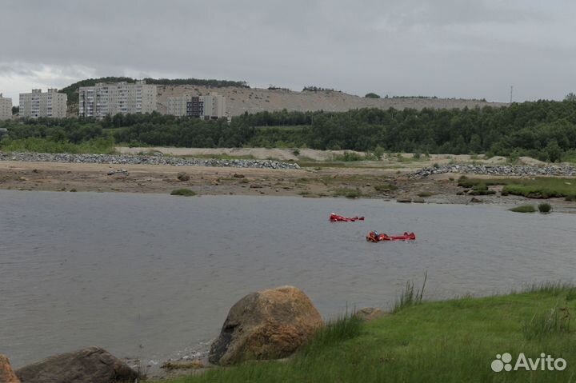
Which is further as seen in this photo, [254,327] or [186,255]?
[186,255]

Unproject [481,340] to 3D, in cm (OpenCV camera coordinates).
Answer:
(266, 205, 909)

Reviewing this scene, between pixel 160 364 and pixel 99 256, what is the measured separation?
1154 cm

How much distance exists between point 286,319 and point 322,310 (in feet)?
13.4

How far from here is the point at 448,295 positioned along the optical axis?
1580 centimetres

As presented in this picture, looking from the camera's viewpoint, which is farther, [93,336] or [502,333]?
[93,336]

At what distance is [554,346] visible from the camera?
28.0 ft

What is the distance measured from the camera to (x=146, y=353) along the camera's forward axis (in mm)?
11242

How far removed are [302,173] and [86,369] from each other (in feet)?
192

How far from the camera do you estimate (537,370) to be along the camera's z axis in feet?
24.7

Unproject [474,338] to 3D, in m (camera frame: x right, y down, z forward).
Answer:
(2.61, 2.06, 9.24)

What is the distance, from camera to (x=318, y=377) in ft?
25.0

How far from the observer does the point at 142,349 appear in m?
11.4

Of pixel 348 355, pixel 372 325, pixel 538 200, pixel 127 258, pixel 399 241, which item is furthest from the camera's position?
pixel 538 200

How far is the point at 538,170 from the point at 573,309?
193 ft

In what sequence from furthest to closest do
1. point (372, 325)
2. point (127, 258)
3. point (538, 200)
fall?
1. point (538, 200)
2. point (127, 258)
3. point (372, 325)

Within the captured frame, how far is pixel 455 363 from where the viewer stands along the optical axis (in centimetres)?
777

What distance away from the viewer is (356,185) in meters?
56.0

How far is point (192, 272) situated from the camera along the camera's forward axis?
18766 millimetres

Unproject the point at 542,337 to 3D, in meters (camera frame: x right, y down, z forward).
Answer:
(3.55, 2.03, 9.21)

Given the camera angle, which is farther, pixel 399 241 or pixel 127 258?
pixel 399 241

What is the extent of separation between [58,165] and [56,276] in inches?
2074

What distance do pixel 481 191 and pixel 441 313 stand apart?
4005 cm
